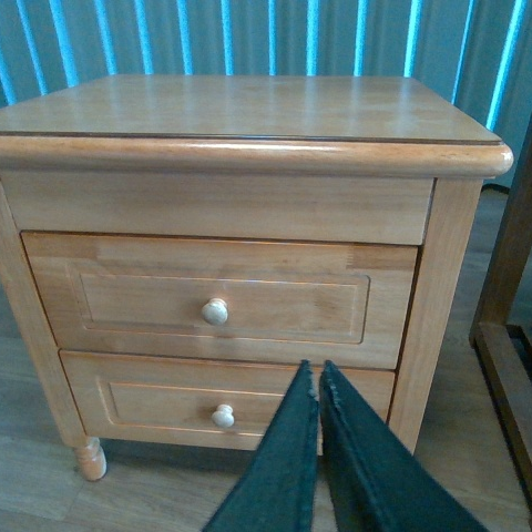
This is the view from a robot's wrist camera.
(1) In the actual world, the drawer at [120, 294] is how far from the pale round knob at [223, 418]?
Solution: ~7.3 inches
